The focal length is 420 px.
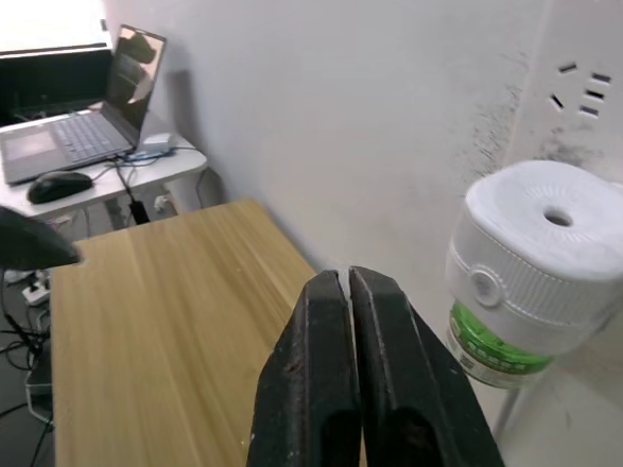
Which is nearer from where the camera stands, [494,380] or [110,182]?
[494,380]

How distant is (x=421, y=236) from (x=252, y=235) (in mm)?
300

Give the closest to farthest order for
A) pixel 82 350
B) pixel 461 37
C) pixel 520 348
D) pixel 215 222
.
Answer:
pixel 520 348, pixel 461 37, pixel 82 350, pixel 215 222

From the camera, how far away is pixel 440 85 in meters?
0.281

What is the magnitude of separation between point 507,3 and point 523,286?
16.7 centimetres

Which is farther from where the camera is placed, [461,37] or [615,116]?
[461,37]

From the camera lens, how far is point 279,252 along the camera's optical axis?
22.03 inches

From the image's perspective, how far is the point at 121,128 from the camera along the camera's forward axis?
40.22 inches

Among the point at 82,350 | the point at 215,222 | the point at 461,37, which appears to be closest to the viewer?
the point at 461,37

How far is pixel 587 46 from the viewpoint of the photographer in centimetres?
17.1

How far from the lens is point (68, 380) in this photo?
39.6 cm

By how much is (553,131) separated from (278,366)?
7.39 inches

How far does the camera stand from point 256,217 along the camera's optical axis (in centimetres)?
63.8

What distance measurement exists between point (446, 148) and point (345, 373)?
0.860 ft

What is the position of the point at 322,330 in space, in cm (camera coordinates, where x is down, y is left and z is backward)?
(1.6, -0.2, -7.0)

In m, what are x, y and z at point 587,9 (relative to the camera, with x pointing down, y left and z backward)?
(-0.091, -0.112, -0.168)

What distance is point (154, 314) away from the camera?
0.465 metres

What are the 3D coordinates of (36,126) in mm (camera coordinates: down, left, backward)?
(-283, 729, -1088)

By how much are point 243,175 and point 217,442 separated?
1.706 feet

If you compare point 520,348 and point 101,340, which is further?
point 101,340

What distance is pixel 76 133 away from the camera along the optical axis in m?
1.041

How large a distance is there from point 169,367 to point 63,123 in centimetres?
96.7

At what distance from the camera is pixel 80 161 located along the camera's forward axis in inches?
35.69
